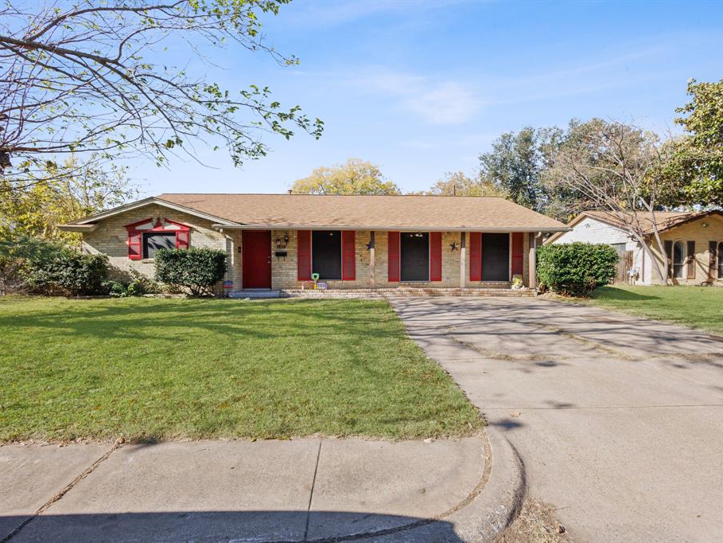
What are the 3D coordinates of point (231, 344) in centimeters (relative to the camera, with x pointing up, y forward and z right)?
(-112, 660, -199)

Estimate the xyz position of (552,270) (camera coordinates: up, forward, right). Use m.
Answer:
(0.04, 13.51, 6.14)

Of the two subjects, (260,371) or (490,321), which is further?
(490,321)

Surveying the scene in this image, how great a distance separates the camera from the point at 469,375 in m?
5.10

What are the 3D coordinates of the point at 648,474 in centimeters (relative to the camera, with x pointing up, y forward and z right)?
(-135, 279, 192)

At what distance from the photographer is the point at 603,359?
19.1ft

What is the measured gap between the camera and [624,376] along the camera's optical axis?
503 cm

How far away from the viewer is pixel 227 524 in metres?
2.34

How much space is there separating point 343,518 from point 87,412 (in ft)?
9.17

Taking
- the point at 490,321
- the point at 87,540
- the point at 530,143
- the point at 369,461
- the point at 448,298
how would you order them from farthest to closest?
the point at 530,143 → the point at 448,298 → the point at 490,321 → the point at 369,461 → the point at 87,540

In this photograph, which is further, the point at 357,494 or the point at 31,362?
the point at 31,362

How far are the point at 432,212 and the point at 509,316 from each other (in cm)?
804

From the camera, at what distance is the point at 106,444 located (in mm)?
3312

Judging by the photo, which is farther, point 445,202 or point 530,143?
point 530,143

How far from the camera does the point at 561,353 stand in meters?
6.17

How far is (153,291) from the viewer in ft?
47.2

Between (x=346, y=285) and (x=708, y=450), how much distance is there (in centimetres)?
1299

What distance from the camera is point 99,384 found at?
463cm

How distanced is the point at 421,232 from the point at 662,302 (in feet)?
26.4

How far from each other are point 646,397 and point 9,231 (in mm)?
10849

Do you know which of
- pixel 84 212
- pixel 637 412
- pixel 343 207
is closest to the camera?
pixel 637 412

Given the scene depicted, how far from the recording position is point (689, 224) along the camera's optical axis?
21500mm

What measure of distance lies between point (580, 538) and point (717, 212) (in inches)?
1027
